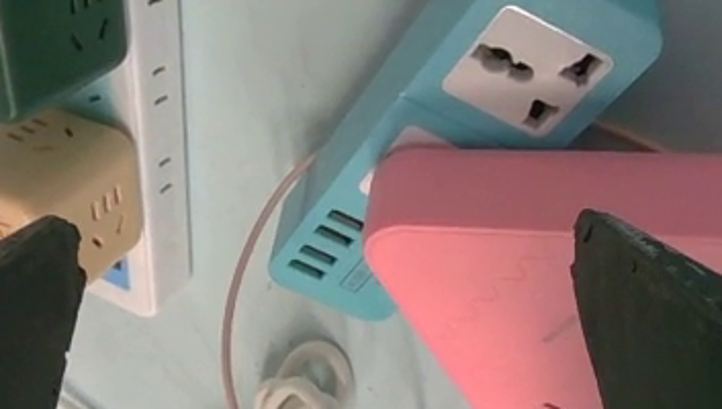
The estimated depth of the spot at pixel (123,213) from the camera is 345 millimeters.
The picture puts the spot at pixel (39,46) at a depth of 273 millimeters.
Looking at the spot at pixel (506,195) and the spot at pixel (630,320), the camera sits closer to the spot at pixel (630,320).
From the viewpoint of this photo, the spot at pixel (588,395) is 280 millimeters away.
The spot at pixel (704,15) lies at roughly 242 millimeters from the camera.
